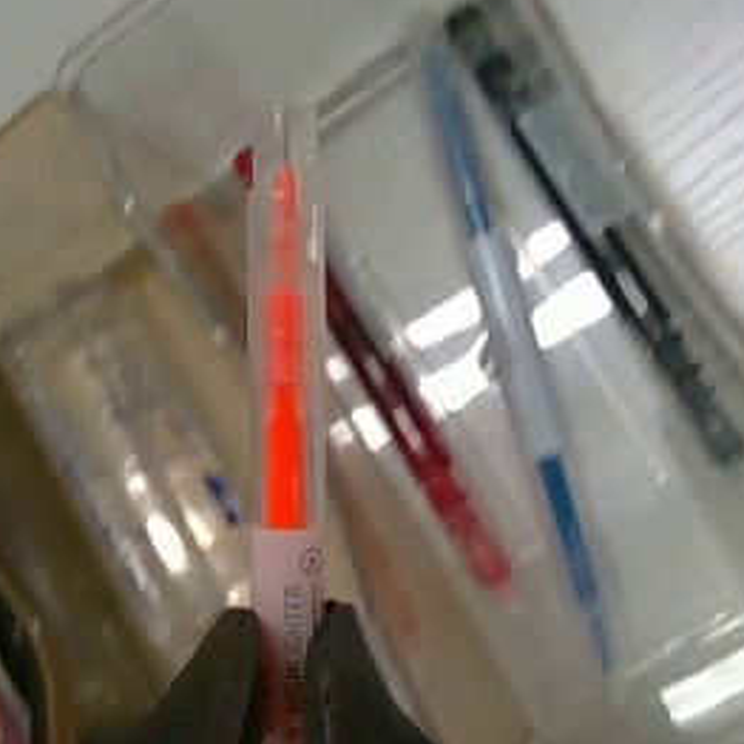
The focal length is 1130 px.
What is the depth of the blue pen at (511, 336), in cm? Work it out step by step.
True size ≈ 14.1 cm
Opposite edges: (426, 46), (608, 667)
Size in the image = √((608 − 426)² + (667 − 46)²) = 647 px
Depth = focal length × true size / size in the image = 1130 × 14.1 / 647 = 24.6 cm
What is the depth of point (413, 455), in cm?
25.1
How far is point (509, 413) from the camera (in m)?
0.247
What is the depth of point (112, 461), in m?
0.264
